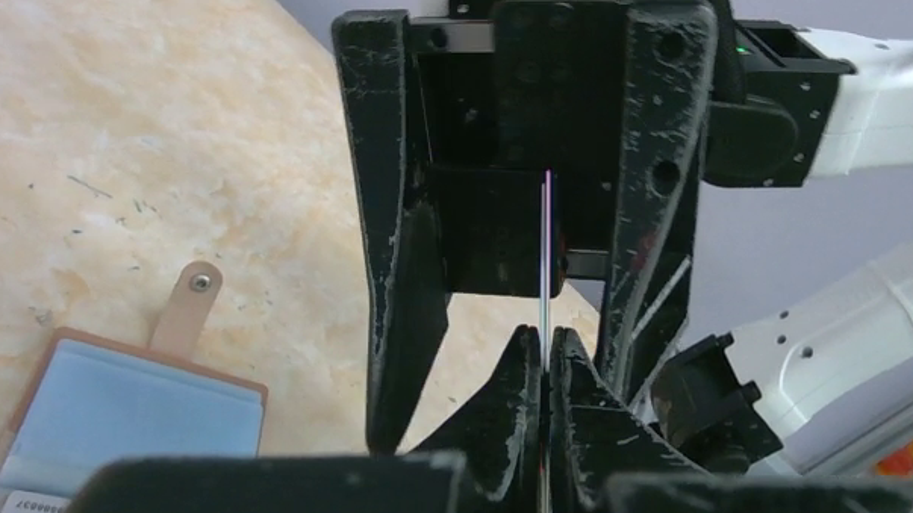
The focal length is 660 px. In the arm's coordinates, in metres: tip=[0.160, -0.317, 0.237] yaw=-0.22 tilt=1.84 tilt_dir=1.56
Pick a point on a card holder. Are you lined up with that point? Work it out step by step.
Card holder: pixel (123, 401)
Going straight down, the gripper lands: below the picture
Offset right in the picture ~ -0.081 m
Offset up in the picture ~ 0.102 m
Picture right, in the arm's axes = (cos(yaw), sin(yaw)) = (cos(-0.22), sin(-0.22)) = (0.976, -0.218)
Picture up, in the arm's axes = (-sin(yaw), cos(yaw)) = (0.218, 0.976)
Move = offset right * picture right + offset up * picture up = -0.081 * (0.976, -0.218) + 0.102 * (0.218, 0.976) = (-0.057, 0.117) m
Target = tip + move = (0.160, -0.317) + (-0.057, 0.117) = (0.103, -0.200) m
Distance to move = sqrt((-0.057)**2 + 0.117**2) = 0.130 m
Lined up (within 0.02 m)? 0.130 >= 0.02, so no
